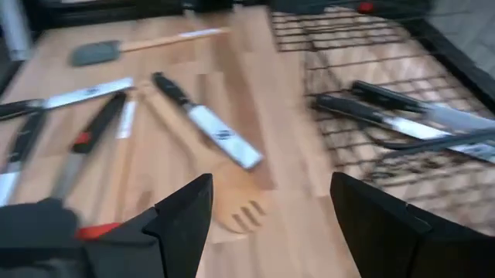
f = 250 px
For the TCP to aim directly at the pale slotted wooden spatula located at (240, 198), the required in-plane correction is 2.5 cm to the left and 10.8 cm down.
Projected onto the approach axis, the distance from the fingertips to the pale slotted wooden spatula located at (240, 198) comes to 15.0 cm.
The lateral shift required before the jaws line up with the black-handled knife located at (88, 137) is 22.3 cm to the left.
The approach depth from the fingertips to the black-handled knife located at (88, 137) is about 20.6 cm.
